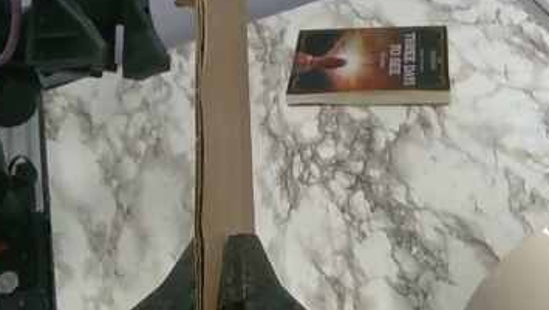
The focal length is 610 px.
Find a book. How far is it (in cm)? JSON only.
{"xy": [396, 65], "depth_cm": 81.3}
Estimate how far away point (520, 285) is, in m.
0.380
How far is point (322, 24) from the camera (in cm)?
91.1
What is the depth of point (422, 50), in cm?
82.1
